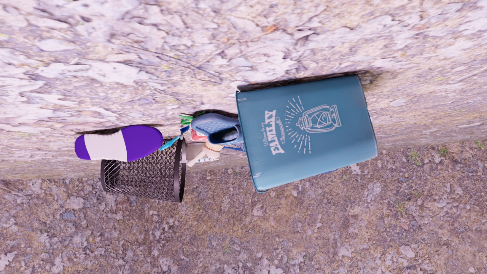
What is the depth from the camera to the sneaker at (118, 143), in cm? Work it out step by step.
Edge pixels: (75, 153), (162, 137)
True size parallel to the image plane ~ 24.2 cm
Size in the image = sqrt((162 - 75)**2 + (153 - 137)**2) = 88 px
Focal length ~ 350 px
Distance from the camera = focal length * true size / size in the image = 350 * 24.2 / 88 = 96.2 cm
